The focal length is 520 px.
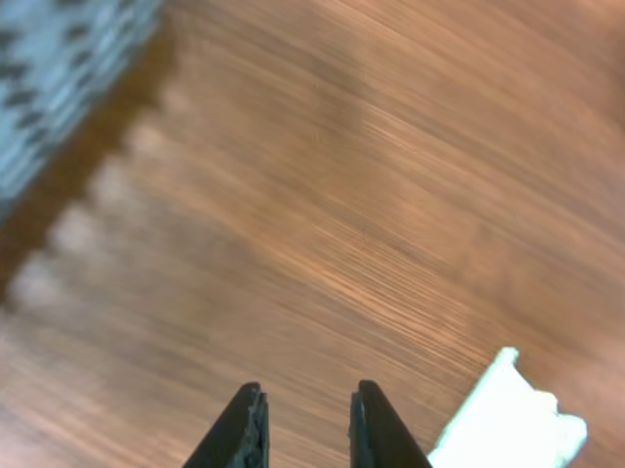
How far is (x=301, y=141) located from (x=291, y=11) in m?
0.101

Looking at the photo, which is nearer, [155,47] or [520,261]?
[155,47]

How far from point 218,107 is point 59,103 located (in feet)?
0.345

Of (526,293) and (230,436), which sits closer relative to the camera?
(230,436)

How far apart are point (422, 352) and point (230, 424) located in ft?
0.934

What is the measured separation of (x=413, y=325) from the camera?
13.61 inches

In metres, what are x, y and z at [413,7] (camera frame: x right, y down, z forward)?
(0.079, -0.178, 0.403)

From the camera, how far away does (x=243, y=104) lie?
348 millimetres

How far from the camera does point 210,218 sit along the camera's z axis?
12.84 inches

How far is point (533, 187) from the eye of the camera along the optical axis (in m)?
0.395

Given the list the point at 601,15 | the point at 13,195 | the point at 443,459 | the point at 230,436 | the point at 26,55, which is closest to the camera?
the point at 230,436

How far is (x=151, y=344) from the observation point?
0.302 meters

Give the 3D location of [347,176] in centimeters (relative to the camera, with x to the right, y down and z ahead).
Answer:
(2.4, -4.0, 35.7)

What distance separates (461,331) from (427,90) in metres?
0.179

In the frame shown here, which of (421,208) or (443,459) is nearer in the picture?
(443,459)

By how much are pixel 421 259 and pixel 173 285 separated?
165 millimetres

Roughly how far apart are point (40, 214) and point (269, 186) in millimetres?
138

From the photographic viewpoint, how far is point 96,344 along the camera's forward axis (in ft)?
0.967

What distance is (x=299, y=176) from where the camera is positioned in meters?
0.348

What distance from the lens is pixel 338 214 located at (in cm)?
34.9

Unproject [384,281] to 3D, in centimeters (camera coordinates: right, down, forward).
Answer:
(4.8, 3.2, 34.7)

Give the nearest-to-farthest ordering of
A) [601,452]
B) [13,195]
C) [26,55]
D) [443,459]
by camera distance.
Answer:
[26,55] < [13,195] < [443,459] < [601,452]

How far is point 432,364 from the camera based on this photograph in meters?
0.343
